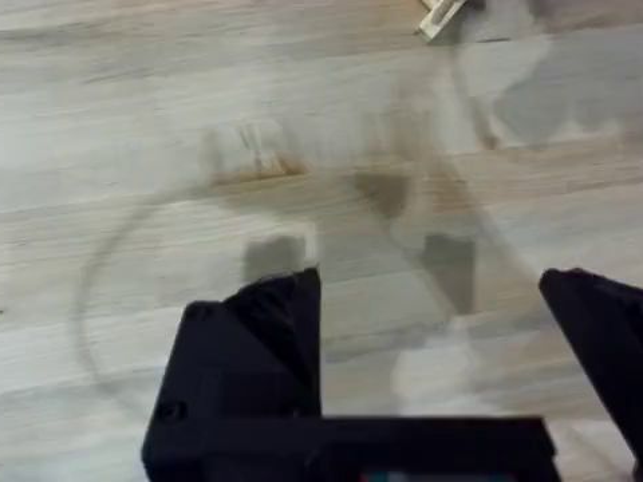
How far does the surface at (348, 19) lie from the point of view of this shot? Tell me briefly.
Around 40cm.
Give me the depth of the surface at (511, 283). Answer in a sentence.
I'd estimate 42cm.
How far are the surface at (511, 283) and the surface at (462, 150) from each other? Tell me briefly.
12cm or so.
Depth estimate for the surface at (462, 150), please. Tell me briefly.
Maybe 41cm.
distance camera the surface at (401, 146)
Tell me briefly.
41cm, roughly.
